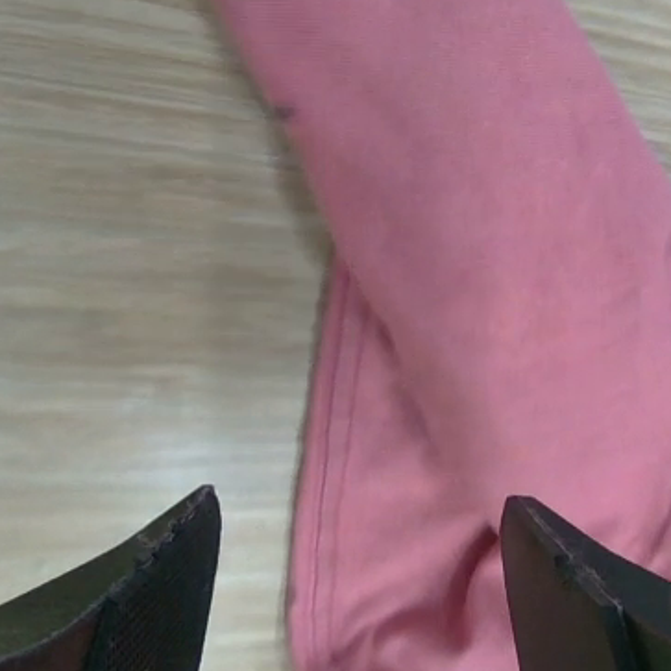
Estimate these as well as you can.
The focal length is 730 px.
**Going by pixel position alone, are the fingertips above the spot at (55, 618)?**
Yes.

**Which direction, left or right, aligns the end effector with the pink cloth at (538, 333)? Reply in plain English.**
From the hand's current position, the pink cloth is to the right.

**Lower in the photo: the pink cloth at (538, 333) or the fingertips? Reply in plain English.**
In the photo, the fingertips appear lower than the pink cloth at (538, 333).

